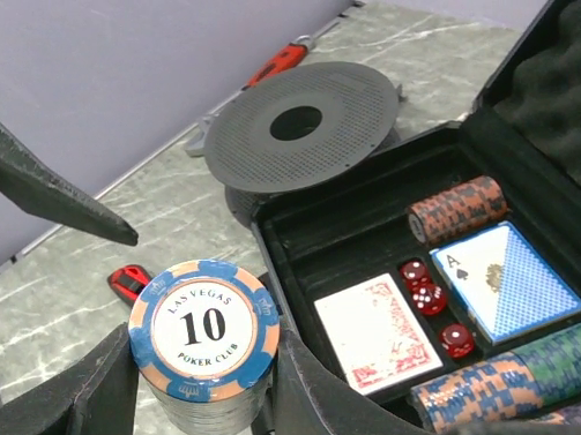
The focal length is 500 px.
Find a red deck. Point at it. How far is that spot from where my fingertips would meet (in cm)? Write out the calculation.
Where the fingertips would meet: pixel (206, 337), depth ≈ 14.9 cm
Red deck: pixel (374, 331), depth ≈ 38.0 cm
Forward = object depth - fingertip depth = 38.0 - 14.9 = 23.1 cm
Right of the fingertips ≈ 11.8 cm
Down from the fingertips ≈ 2.5 cm
Straight-line distance = √(forward² + right² + down²) = √(23.1² + 11.8² + 2.5²) = 26.1 cm
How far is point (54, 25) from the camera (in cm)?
58.4
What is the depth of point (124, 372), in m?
0.12
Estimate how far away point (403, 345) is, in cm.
36.6
